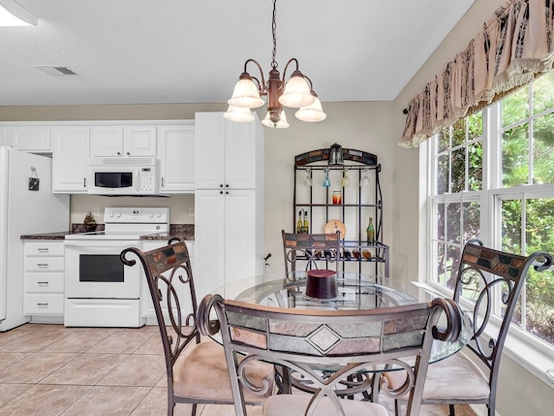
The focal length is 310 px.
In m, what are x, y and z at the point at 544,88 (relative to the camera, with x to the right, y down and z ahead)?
(1.35, -0.60, 1.55)

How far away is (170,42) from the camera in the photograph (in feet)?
8.24

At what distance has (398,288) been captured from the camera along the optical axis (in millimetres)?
1890

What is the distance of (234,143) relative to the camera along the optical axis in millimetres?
3272

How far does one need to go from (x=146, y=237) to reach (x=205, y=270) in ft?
2.35

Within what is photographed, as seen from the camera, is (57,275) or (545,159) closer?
(545,159)

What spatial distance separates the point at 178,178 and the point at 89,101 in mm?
1532

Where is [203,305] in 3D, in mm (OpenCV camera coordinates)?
(-177, 237, 765)

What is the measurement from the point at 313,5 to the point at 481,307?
7.31 feet

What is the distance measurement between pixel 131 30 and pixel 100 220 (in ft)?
8.18

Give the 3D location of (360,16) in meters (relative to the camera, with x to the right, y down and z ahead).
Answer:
(0.57, -1.29, 2.12)

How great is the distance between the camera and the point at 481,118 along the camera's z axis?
206cm

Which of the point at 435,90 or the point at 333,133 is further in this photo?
the point at 333,133

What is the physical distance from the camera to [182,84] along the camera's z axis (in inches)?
132

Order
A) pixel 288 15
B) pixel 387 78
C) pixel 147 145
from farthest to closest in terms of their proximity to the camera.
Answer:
pixel 147 145
pixel 387 78
pixel 288 15

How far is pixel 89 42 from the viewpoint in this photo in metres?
2.53

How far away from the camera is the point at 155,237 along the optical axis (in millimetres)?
3336

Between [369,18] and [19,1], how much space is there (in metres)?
2.29

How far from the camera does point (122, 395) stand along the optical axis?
2.16 metres

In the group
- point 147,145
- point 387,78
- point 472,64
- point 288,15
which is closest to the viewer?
point 472,64

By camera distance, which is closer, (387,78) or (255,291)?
(255,291)

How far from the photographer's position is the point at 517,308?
5.62 ft

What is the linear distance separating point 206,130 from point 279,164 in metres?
0.94
